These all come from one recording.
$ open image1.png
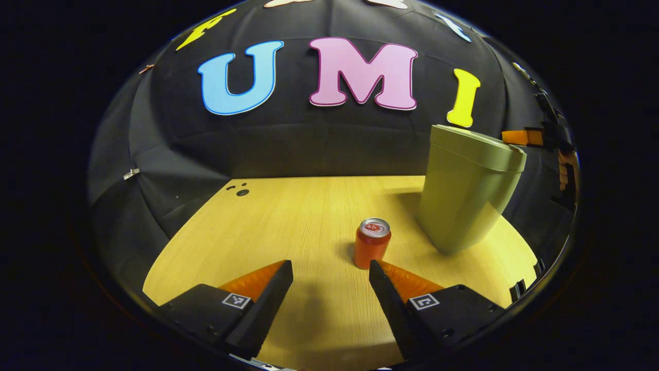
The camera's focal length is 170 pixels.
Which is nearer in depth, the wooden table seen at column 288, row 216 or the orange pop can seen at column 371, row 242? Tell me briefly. Looks like the orange pop can.
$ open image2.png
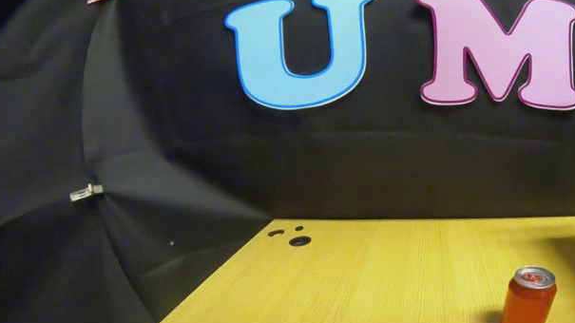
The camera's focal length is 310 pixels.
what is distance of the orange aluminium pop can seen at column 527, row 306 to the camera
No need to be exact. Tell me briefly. Its depth is about 224 mm.
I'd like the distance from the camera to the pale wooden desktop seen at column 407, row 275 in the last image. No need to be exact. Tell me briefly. Around 467 mm.
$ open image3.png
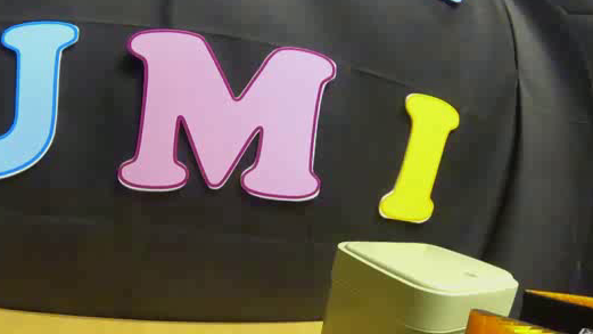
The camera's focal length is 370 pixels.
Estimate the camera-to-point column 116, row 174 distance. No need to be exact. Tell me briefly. The camera is 552 mm from point column 116, row 174.
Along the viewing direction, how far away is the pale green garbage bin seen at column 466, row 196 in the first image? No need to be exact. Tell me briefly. I'd say 220 mm.
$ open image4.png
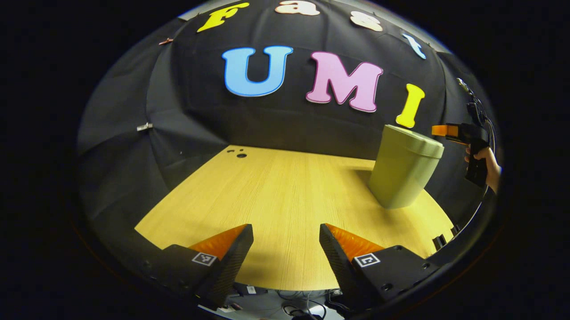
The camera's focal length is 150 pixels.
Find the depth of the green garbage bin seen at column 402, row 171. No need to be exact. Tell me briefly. It's roughly 316 mm from the lens.
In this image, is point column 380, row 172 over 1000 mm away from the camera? no
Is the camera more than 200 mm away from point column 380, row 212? yes
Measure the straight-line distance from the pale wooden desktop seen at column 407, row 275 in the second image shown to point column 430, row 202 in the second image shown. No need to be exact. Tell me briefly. I'd say 246 mm.
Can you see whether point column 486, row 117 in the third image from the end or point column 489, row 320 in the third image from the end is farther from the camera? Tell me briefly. Point column 486, row 117 in the third image from the end, I'd say.
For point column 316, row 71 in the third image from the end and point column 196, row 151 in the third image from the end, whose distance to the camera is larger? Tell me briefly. Point column 196, row 151 in the third image from the end is more distant.
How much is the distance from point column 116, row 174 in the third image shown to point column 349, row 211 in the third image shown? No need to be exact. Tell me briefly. roughly 448 mm
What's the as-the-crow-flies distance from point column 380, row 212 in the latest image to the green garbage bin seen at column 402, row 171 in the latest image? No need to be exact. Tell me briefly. 182 mm
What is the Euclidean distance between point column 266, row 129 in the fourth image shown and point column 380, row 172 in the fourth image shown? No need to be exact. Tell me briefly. About 572 mm, straight-line.
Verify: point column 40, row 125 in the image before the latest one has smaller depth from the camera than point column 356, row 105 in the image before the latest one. yes
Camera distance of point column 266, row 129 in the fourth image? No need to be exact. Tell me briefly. Point column 266, row 129 in the fourth image sits about 709 mm away.
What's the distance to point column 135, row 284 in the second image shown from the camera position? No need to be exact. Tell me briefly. Looks like 731 mm.
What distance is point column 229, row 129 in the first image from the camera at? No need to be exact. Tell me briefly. The camera is 495 mm from point column 229, row 129 in the first image.
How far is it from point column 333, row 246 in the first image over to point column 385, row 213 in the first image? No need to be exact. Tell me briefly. About 201 mm apart.
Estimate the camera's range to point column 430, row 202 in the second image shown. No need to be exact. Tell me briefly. About 642 mm from the camera.
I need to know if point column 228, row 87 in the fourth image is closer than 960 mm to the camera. yes
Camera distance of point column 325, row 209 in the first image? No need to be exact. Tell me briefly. Close to 489 mm.
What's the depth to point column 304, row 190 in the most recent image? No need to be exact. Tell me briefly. Point column 304, row 190 in the most recent image sits about 500 mm away.
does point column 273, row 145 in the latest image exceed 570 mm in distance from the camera yes
